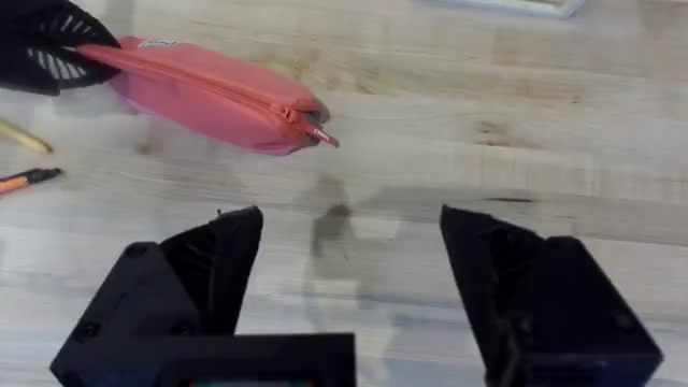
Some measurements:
Give me the depth of the spot at (484,174). Answer in cm. Round it. Reply in plain English.
In camera coordinates, the spot at (484,174) has a depth of 43 cm.
Compute the depth of the spot at (29,99) in camera coordinates. Answer in cm. Round it. Reply in plain English.
The distance from the camera to the spot at (29,99) is 44 cm.
Need depth of the spot at (369,108) from the camera. Answer in cm. Round it. Reply in plain English.
The spot at (369,108) sits 44 cm from the camera.
How far apart, point to point, are the spot at (29,99) and the spot at (369,108), in cm? Round it. Reply in plain English.
The real-world distance between the spot at (29,99) and the spot at (369,108) is approximately 38 cm.
Does the gap between the lens and the spot at (409,289) exceed 90 cm? Reply YES or NO.
NO.
Now find how far the spot at (110,108) is from the spot at (485,63). Answer in cm. Round it. Reply in plain English.
Measured in 3D, the distance from the spot at (485,63) to the spot at (110,108) is 42 cm.
Estimate the distance from the camera to the spot at (110,108). Answer in cm. Round it. Reply in plain English.
In this image, the depth of the spot at (110,108) is roughly 44 cm.
